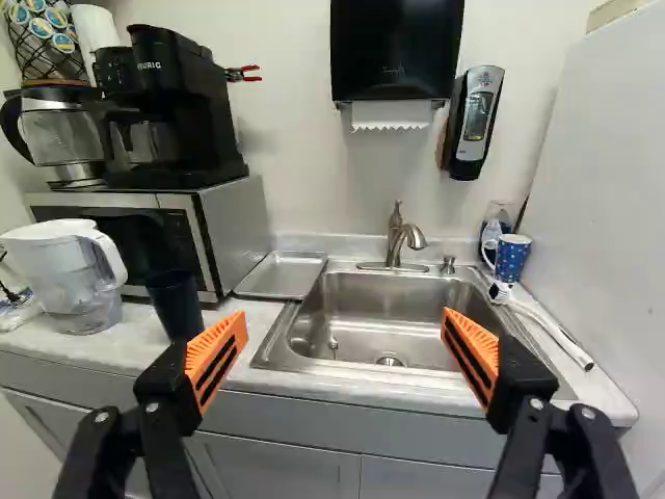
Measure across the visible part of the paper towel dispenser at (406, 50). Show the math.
Physical span ≈ 29.0 cm
Edge pixels: (330, 50), (458, 50)
Span in the image = 458 - 330 = 128 px
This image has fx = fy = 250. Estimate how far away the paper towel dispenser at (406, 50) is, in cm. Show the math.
Depth = focal length × physical span / span in the image = 250 × 29.0 / 128 = 56.6 cm
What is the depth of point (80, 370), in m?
0.536
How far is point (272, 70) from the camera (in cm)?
78.2
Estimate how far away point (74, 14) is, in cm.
62.5
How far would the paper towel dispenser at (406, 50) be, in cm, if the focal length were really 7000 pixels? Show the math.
Depth = focal length × physical span / span in the image = 7000 × 29.0 / 128 = 1585.9 cm
